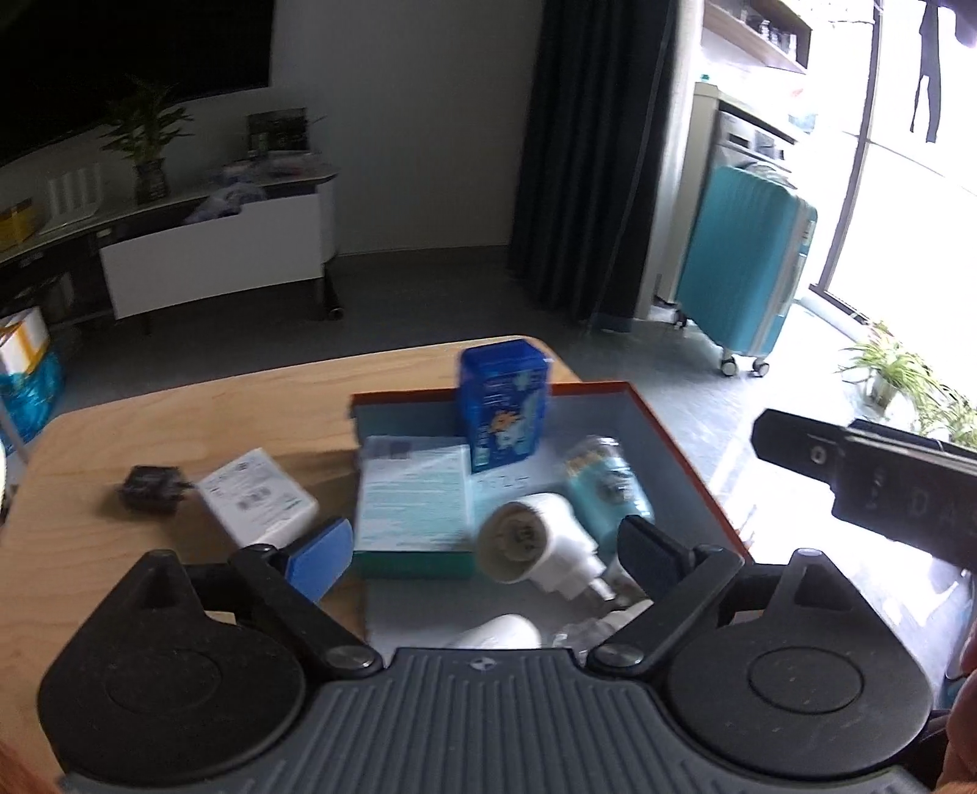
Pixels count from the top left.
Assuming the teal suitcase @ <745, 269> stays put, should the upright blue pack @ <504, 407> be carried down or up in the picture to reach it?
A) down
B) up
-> B)
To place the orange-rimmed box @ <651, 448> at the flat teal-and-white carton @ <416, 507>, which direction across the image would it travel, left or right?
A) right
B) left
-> B)
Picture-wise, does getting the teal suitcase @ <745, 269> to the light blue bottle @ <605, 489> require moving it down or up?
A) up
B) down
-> B)
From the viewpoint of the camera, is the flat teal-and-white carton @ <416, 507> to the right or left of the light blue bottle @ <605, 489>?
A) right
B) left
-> B)
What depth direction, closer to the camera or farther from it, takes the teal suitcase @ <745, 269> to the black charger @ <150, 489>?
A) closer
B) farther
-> A)
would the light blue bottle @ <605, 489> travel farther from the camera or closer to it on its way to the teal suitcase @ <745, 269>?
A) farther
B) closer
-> A)
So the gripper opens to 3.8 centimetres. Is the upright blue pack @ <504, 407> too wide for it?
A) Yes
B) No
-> A)
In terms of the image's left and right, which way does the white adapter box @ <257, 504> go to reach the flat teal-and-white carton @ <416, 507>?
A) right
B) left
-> A)
